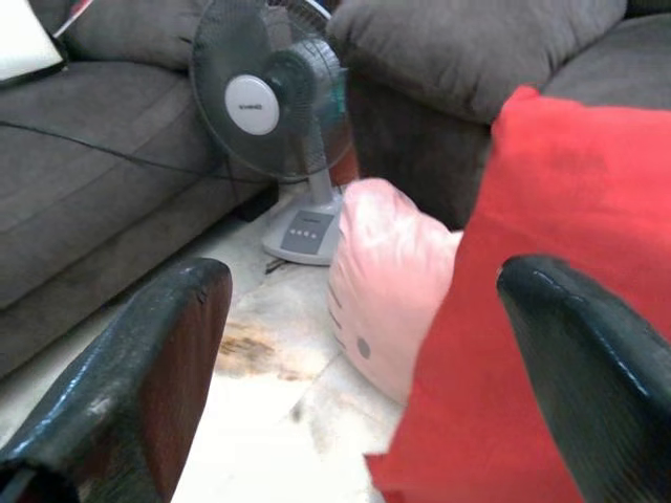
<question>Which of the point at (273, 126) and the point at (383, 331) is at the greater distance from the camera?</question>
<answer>Looks like the point at (273, 126).</answer>
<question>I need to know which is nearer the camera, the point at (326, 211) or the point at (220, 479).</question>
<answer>the point at (220, 479)</answer>
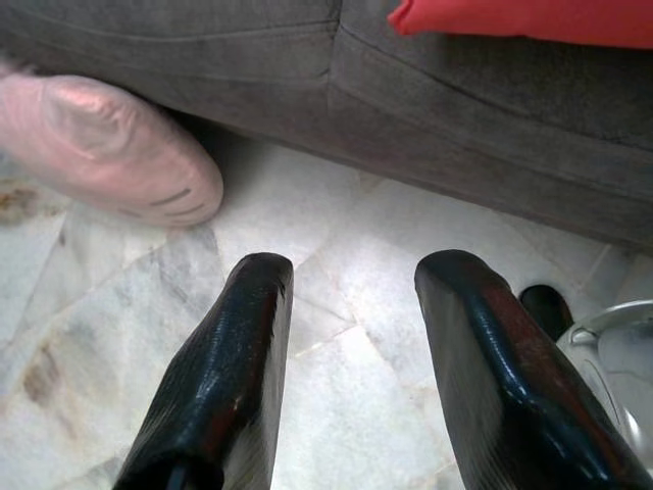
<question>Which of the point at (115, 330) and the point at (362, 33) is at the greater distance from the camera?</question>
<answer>Looks like the point at (115, 330).</answer>
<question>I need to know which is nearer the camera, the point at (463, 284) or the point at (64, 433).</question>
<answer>the point at (463, 284)</answer>
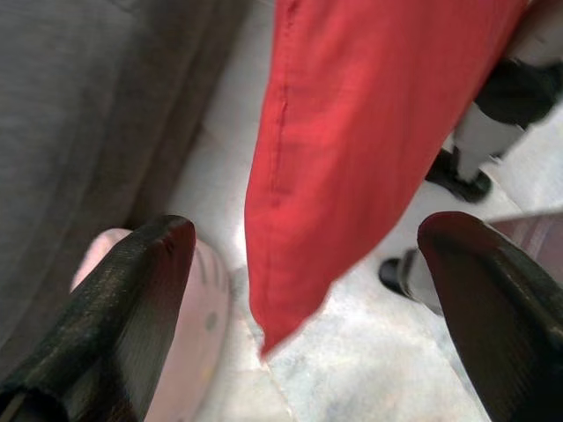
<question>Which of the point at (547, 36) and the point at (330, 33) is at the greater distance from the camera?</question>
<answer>Looks like the point at (547, 36).</answer>
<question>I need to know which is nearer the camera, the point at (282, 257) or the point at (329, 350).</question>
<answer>the point at (282, 257)</answer>
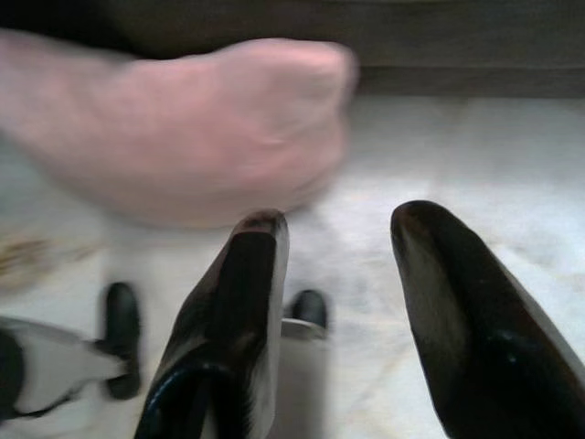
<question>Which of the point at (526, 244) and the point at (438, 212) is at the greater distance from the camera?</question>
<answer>Looks like the point at (526, 244).</answer>
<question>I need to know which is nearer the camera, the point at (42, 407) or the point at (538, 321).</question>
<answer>the point at (538, 321)</answer>
